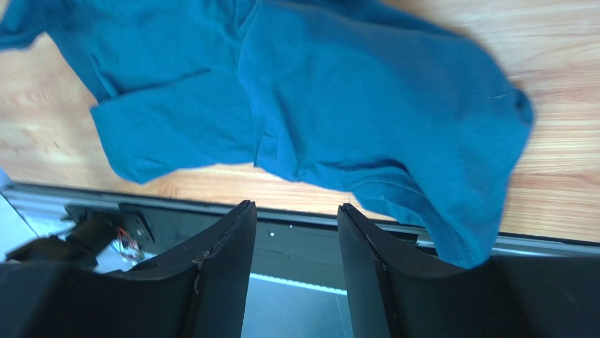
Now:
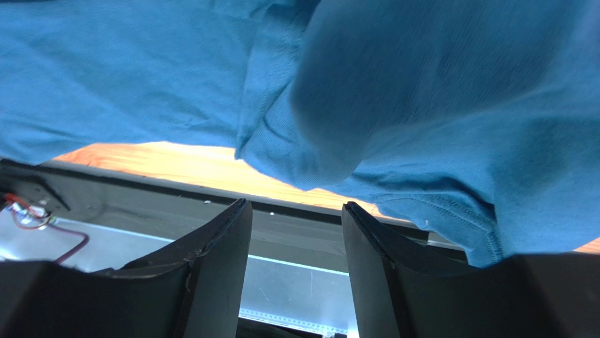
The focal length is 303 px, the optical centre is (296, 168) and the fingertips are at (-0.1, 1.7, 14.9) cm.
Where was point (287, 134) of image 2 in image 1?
[272, 132]
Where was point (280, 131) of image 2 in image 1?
[269, 132]
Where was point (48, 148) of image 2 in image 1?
[151, 173]
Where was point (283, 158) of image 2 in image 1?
[272, 150]
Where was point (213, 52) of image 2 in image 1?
[237, 98]
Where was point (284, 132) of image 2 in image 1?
[271, 132]
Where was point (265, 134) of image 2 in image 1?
[264, 139]
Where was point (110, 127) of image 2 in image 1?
[184, 154]
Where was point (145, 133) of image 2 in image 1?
[203, 156]
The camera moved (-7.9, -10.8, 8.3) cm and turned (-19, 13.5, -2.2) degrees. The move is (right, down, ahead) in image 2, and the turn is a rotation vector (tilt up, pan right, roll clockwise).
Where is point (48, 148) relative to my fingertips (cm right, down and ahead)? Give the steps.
In image 1: (151, 173)
Lens distortion: small
Without the rotation = (151, 173) rotated by (19, -13.5, 2.2) degrees = (39, 52)
Parallax in y = 52 − 148 = -96 px
Pixels from centre = 52 − 168 = -116 px
Depth = (focal length × move down − pixels from centre × move ahead) / parallax = (303 × (-10.8) − (-116) × 8.3) / (-96) = (-3272.4 − (-962.8)) / (-96) = -2309.6 / (-96) = 24.1 cm
Right of the camera ≈ -19.9 cm
Down from the camera ≈ -1.6 cm
Offset = (right, down, depth) − fingertips = (-19.9, -1.6, 24.1) − (-0.1, 1.7, 14.9) = (-19.8, -3.3, 9.2) cm
Would the fingertips close on that exact spot? no
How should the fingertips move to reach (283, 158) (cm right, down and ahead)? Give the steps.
In image 1: (272, 150)
Lens distortion: small
Without the rotation = (272, 150) rotated by (19, -13.5, 2.2) degrees = (194, 36)
Parallax in y = 36 − 158 = -122 px
Pixels from centre = 36 − 168 = -132 px
Depth = (focal length × move down − pixels from centre × move ahead) / parallax = (303 × (-10.8) − (-132) × 8.3) / (-122) = (-3272.4 − (-1095.6)) / (-122) = -2176.8 / (-122) = 17.8 cm
Right of the camera = (x − centre x) × depth / focal length = (283 − 296) × 17.8 / 303 = -0.8 cm
Down from the camera = (y − centre y) × depth / focal length = (158 − 168) × 17.8 / 303 = -0.6 cm
Offset = (right, down, depth) − fingertips = (-0.8, -0.6, 17.8) − (-0.1, 1.7, 14.9) = (-0.7, -2.3, 2.9) cm
Would the fingertips close on that exact spot? no
